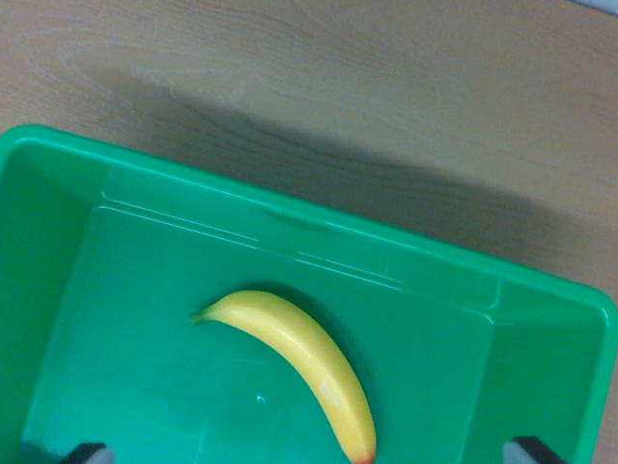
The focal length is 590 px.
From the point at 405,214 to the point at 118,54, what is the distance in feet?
0.90

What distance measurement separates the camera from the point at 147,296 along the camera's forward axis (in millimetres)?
479

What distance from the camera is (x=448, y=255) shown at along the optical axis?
0.37 m

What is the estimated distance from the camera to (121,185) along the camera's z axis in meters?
0.42

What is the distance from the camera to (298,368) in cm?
45.3

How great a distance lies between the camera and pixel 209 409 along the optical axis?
477 mm

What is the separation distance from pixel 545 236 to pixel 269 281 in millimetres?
238

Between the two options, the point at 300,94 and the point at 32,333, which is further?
the point at 300,94

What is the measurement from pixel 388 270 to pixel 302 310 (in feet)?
0.24

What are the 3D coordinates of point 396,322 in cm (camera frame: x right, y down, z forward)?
(7.2, 7.5, 49.2)

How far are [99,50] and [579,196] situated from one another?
1.380 feet

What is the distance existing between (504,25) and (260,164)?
24.1cm

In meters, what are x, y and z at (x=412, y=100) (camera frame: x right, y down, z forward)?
(0.088, -0.112, 0.509)

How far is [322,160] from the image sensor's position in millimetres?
503

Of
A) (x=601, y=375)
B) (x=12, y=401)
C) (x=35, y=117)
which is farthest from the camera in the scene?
(x=35, y=117)

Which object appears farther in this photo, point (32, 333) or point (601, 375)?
point (32, 333)

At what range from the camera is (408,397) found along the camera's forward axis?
0.49 metres

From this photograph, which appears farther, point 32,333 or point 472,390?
point 472,390

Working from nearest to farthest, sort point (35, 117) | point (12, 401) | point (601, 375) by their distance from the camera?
point (601, 375), point (12, 401), point (35, 117)

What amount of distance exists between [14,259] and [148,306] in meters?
0.12

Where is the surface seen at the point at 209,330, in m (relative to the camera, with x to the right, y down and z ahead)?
(-0.081, 0.080, 0.481)

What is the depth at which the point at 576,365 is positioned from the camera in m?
0.39

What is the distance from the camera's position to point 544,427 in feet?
1.31
